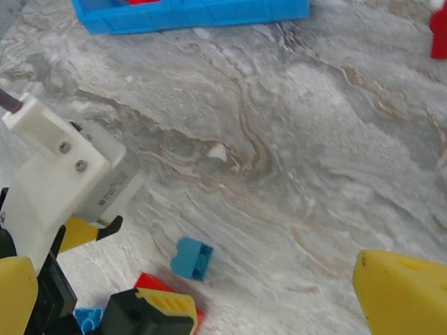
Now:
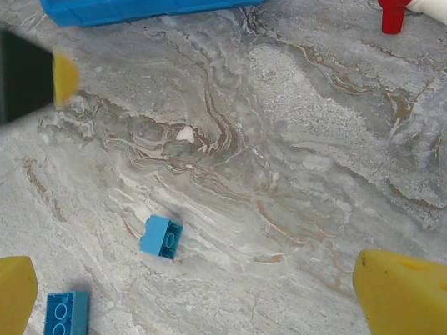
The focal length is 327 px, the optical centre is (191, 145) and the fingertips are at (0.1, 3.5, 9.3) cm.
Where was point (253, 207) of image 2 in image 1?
[287, 233]
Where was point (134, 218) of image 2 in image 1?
[163, 236]
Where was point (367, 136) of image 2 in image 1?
[411, 166]
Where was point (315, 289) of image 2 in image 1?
[353, 326]
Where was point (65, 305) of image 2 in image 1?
[92, 321]
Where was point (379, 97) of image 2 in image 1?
[424, 126]
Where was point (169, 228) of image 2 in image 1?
[201, 251]
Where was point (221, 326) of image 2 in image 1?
out of view
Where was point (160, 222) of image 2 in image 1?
[192, 244]
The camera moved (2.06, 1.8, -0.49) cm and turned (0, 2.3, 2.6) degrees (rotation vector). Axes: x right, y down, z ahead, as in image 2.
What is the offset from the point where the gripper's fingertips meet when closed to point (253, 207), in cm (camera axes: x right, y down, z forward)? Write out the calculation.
Match in image 1: (287, 233)
Lens distortion: small
Corrected for the turn = (287, 233) rotated by (0, -2.3, -2.6) degrees = (277, 228)
Disparity in x = 277 - 253 = 24 px
Pixels from centre = 277 - 191 = 86 px
Depth = (focal length * move right - pixels from centre * move ahead) / disparity = (327 * 2.06 - 86 * (-0.49)) / 24 = (673.62 - (-42.14)) / 24 = 715.76 / 24 = 29.8 cm
Right of the camera = (x - centre x) * depth / focal length = (253 - 191) * 29.8 / 327 = 5.7 cm
Down from the camera = (y - centre y) * depth / focal length = (207 - 145) * 29.8 / 327 = 5.7 cm
Offset = (right, down, depth) - fingertips = (5.7, 5.7, 29.8) - (0.1, 3.5, 9.3) = (5.6, 2.2, 20.5) cm
Between the fingers? no
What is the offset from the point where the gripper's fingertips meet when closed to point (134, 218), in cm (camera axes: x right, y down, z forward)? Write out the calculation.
Match in image 1: (163, 236)
Lens distortion: small
Corrected for the turn = (163, 236) rotated by (0, -2.3, -2.6) degrees = (154, 238)
Disparity in x = 154 - 134 = 20 px
Pixels from centre = 154 - 191 = -37 px
Depth = (focal length * move right - pixels from centre * move ahead) / disparity = (327 * 2.06 - (-37) * (-0.49)) / 20 = (673.62 - 18.13) / 20 = 655.49 / 20 = 32.8 cm
Right of the camera = (x - centre x) * depth / focal length = (134 - 191) * 32.8 / 327 = -5.7 cm
Down from the camera = (y - centre y) * depth / focal length = (218 - 145) * 32.8 / 327 = 7.3 cm
Offset = (right, down, depth) - fingertips = (-5.7, 7.3, 32.8) - (0.1, 3.5, 9.3) = (-5.8, 3.8, 23.5) cm
Between the fingers? no
